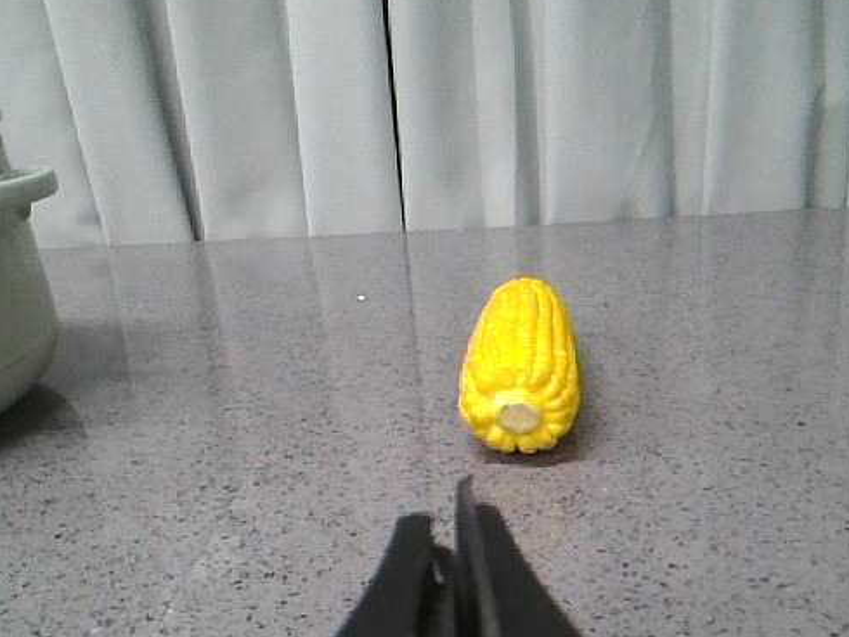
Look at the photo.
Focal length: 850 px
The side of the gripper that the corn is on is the right.
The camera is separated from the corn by 34.8 centimeters.
